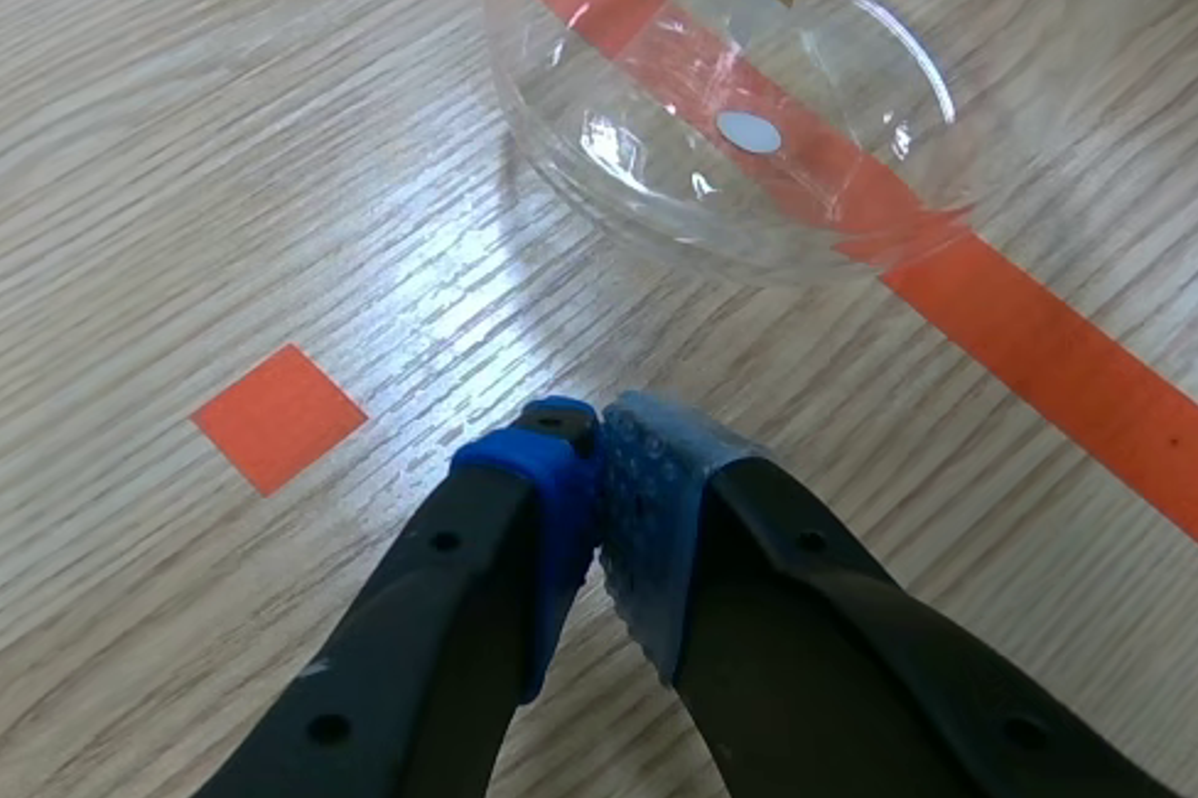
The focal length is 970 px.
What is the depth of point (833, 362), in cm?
15.4
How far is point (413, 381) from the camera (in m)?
0.154
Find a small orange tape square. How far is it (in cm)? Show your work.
Position in the image: (283, 416)
Endpoints: (229, 458), (328, 378)
Span in the image = sqrt((328 - 229)^2 + (458 - 378)^2) = 127 px
Physical span: about 2.0 cm
Distance = focal length * physical span / span in the image = 970 * 2.0 / 127 = 15.3 cm
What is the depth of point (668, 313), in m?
0.159
